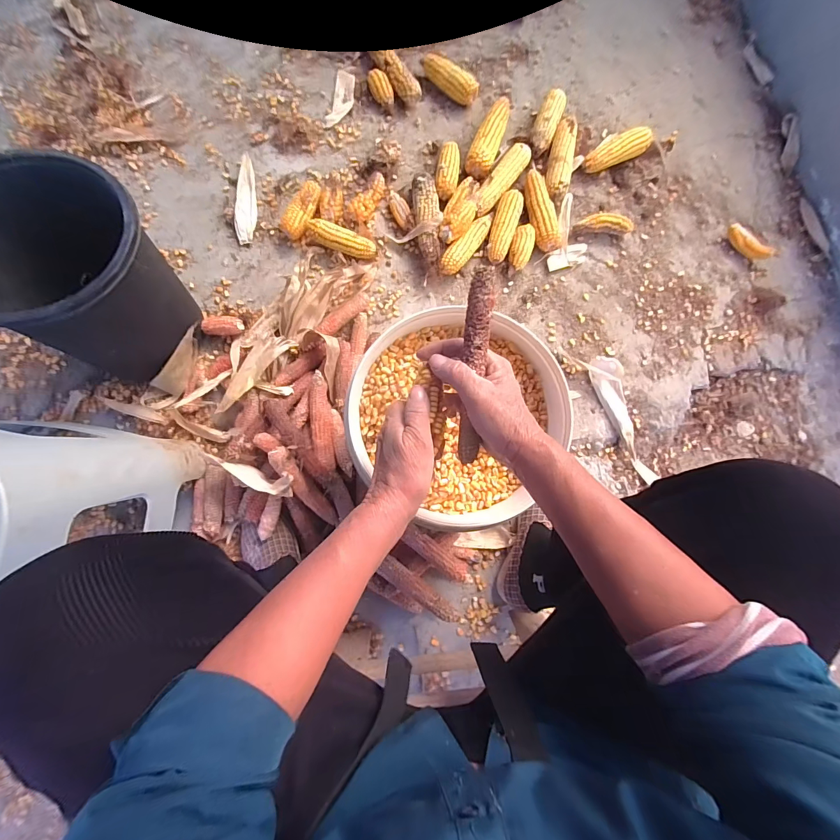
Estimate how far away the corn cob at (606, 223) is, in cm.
72.0
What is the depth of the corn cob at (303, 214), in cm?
69.0
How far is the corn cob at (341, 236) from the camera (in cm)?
68.2
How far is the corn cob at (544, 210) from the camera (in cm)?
71.6
